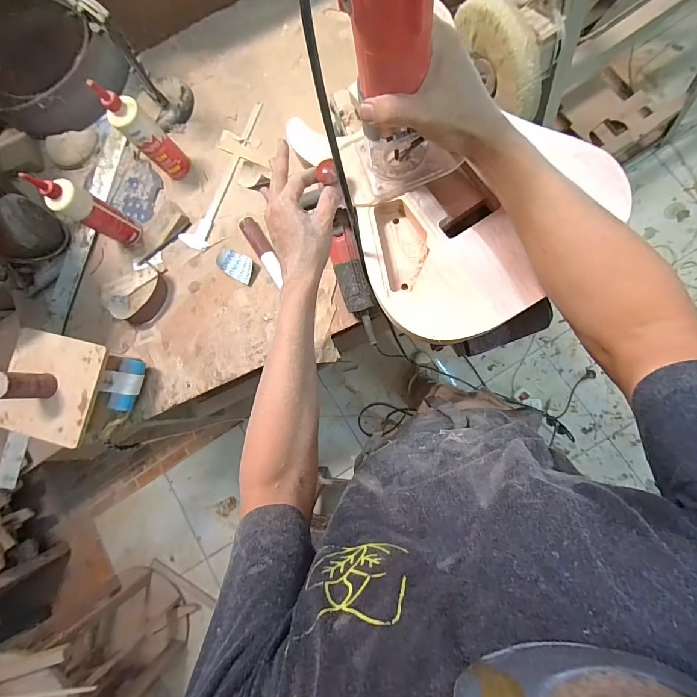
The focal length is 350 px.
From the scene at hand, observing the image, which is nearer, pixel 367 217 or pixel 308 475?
pixel 308 475

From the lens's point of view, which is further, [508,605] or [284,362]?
[284,362]

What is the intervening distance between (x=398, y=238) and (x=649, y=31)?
180.3cm

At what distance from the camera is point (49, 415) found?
682 millimetres

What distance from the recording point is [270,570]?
27.7cm

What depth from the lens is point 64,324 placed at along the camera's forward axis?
0.83 metres

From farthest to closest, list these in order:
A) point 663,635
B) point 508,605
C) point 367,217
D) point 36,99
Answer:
point 36,99, point 367,217, point 508,605, point 663,635

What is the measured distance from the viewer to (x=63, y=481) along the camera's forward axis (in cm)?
154.9

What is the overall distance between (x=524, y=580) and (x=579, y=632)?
3.8 centimetres

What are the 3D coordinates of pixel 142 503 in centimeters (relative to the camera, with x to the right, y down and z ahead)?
(-88.8, 66.8, 151.6)

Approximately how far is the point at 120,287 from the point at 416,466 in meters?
0.81

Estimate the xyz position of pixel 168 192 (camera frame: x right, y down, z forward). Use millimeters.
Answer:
(-440, -385, 849)

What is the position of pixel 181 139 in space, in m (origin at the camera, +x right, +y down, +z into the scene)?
(-0.416, -0.521, 0.856)

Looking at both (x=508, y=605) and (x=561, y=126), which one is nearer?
(x=508, y=605)

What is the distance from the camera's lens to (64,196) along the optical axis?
671mm

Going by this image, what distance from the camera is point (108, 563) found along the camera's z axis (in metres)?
1.49

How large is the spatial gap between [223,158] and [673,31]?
5.809ft

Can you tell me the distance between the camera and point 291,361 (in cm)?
38.3

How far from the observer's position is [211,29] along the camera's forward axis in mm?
867

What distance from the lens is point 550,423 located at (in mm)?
1291

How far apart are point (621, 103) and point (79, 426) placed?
188.3cm

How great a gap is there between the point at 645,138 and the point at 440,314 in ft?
5.13

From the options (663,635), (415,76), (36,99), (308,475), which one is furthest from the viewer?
(36,99)
